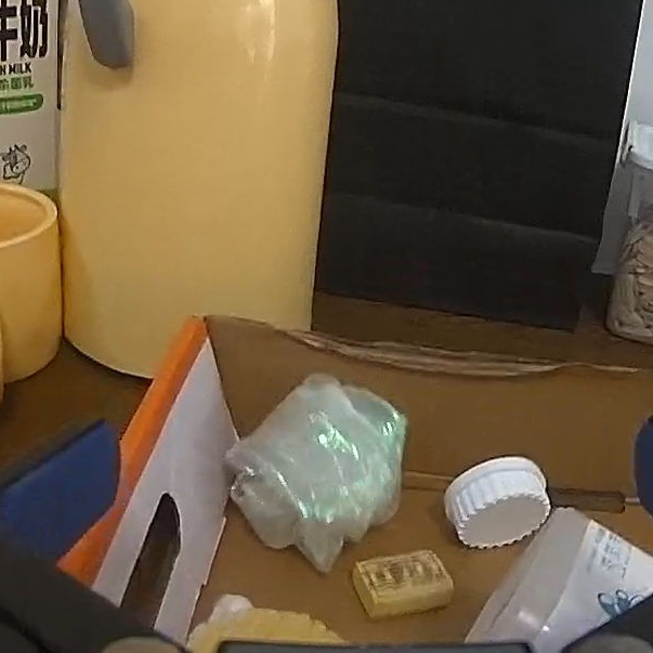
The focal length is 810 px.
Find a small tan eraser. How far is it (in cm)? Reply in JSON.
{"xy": [412, 582], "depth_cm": 26.9}
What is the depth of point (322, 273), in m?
0.519
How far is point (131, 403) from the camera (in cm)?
37.1
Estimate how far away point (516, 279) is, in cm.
50.2
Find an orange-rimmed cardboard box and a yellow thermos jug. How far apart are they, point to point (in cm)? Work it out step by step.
Orange-rimmed cardboard box: at (231, 371), depth ≈ 32.1 cm
Yellow thermos jug: at (200, 15), depth ≈ 33.6 cm
Offset across the image ≈ 15.1 cm
Depth offset = 33.6 - 32.1 = 1.5 cm
Total distance = sqrt(offset across the image^2 + depth offset^2) = sqrt(15.1^2 + 1.5^2) = 15.2 cm
